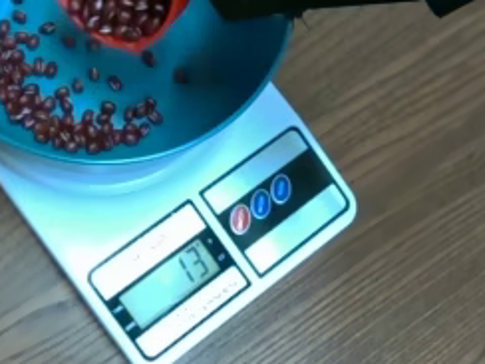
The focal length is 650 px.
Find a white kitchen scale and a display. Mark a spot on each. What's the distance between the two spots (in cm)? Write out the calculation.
White kitchen scale: pixel (173, 233), depth ≈ 33.1 cm
Display: pixel (181, 273), depth ≈ 33.0 cm
Difference in the image plane ≈ 2.1 cm
Depth difference = 33.1 − 33.0 = 0.1 cm
Distance = √(difference in the image plane² + depth difference²) = √(2.1² + 0.1²) = 2.1 cm
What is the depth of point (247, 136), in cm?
34.5
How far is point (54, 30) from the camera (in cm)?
31.9
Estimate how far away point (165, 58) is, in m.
0.327
